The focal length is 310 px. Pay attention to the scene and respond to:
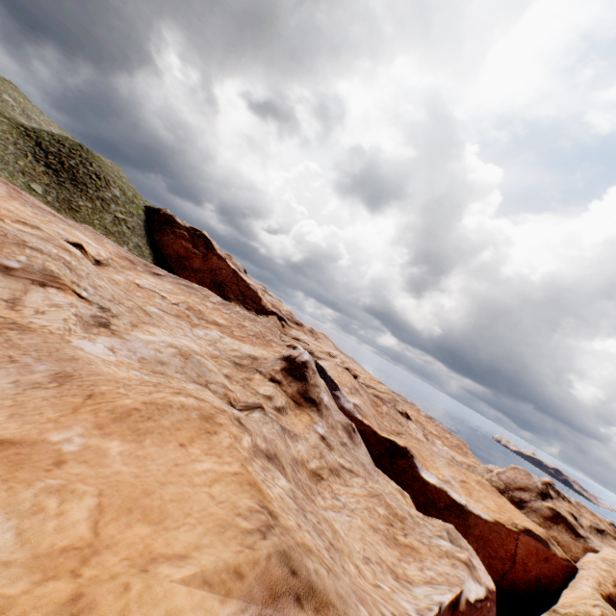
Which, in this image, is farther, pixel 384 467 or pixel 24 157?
pixel 24 157

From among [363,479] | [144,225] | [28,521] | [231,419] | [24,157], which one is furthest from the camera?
[144,225]

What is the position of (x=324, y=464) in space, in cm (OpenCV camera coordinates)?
(84, 781, 1538)

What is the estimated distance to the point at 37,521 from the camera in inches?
178

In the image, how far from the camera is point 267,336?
30.6m

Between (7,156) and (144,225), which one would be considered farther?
(144,225)

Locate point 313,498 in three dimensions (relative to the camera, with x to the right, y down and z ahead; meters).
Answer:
(0.20, 7.33, 11.88)

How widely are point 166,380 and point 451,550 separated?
13.4m

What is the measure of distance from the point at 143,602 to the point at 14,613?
4.28ft

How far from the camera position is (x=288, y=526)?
6250 mm

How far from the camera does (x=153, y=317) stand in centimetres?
1881

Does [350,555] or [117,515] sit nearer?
[117,515]

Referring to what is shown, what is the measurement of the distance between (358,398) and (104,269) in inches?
991

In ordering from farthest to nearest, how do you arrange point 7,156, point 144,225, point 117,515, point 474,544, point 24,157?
point 144,225, point 24,157, point 7,156, point 474,544, point 117,515

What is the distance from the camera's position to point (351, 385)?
32469mm

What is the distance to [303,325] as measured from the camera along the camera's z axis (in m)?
59.5

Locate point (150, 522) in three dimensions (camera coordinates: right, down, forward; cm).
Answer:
(-263, 358, 514)

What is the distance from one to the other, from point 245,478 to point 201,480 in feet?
3.42

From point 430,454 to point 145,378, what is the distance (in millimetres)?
32176

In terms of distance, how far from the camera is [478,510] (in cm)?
2392

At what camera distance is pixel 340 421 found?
71.6ft

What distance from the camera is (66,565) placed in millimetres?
4066

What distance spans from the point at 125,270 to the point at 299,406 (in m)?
20.5
